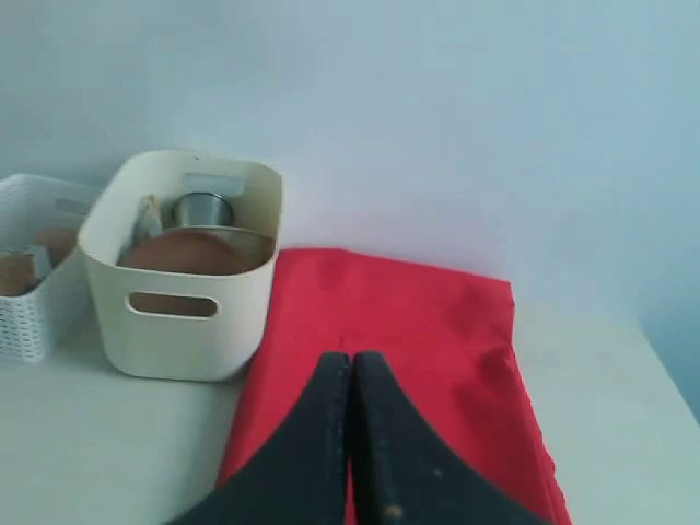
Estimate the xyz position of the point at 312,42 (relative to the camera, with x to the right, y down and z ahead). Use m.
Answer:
(-0.038, -0.212, 0.574)

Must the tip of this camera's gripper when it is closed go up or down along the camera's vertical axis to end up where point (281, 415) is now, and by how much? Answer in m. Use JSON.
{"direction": "down", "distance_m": 0.125}

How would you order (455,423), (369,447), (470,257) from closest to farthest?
(369,447) → (455,423) → (470,257)

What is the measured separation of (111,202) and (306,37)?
0.267m

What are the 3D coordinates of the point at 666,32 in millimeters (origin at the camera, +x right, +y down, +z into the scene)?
(313, -207, 535)

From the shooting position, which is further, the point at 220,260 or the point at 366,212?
the point at 366,212

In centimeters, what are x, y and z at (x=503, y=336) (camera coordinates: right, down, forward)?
(18.3, 11.1, 63.8)

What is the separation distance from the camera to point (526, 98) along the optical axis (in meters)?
0.586

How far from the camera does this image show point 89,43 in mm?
597

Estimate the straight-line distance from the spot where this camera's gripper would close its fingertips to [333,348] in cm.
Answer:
47.8

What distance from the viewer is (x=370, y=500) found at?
0.073 m

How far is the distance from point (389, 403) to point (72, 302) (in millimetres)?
566

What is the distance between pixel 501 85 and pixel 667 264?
32.6cm

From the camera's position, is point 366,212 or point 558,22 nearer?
point 558,22

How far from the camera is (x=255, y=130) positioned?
2.092ft

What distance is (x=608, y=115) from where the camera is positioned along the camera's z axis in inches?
23.13

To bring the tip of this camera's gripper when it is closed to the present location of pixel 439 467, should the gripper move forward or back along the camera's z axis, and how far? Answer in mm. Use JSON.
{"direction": "back", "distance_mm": 46}

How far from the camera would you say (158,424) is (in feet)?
1.644

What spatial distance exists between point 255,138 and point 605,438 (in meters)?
0.505

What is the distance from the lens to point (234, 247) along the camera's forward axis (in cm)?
58.4

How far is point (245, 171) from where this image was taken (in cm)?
66.6

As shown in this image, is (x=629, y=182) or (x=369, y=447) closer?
(x=369, y=447)

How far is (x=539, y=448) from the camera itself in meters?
0.499

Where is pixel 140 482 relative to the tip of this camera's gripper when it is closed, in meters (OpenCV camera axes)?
(-0.174, 0.167, 0.333)

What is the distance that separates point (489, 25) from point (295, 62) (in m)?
0.205

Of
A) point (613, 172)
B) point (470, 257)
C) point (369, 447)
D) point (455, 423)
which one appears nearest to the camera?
point (369, 447)

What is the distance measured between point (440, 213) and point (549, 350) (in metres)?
0.215
